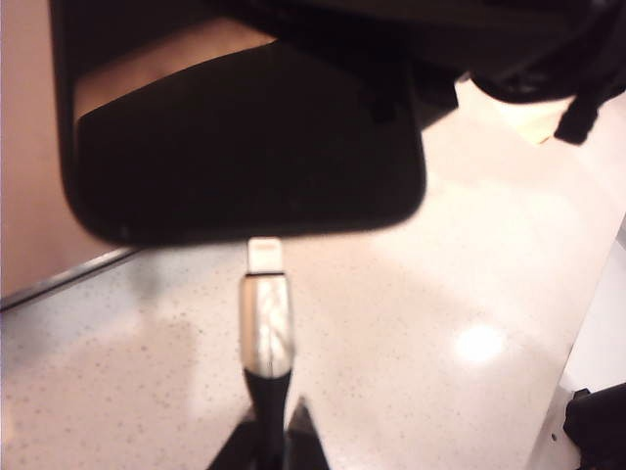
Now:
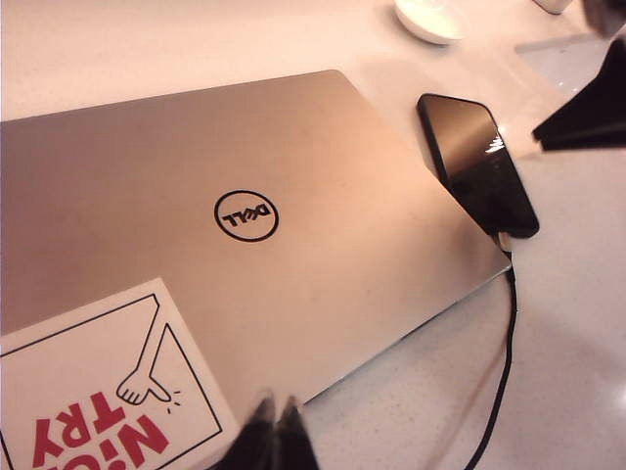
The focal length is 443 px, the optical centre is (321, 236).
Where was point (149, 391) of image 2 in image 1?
out of view
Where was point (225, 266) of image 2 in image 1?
out of view
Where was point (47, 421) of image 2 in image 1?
out of view
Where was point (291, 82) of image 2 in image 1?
out of view
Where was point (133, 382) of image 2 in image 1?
out of view
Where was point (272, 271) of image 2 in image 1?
out of view
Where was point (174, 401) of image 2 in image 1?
out of view
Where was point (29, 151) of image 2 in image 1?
out of view
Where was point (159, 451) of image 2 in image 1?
out of view
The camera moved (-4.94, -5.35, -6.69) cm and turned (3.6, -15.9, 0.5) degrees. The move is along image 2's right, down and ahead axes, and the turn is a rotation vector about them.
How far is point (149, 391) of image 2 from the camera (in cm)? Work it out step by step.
Match in image 1: out of view, so can't triangulate
Depth by eye ≈ 20.3 cm
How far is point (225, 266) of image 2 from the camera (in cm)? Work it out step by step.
Match in image 1: out of view, so can't triangulate
Depth by eye ≈ 25.2 cm
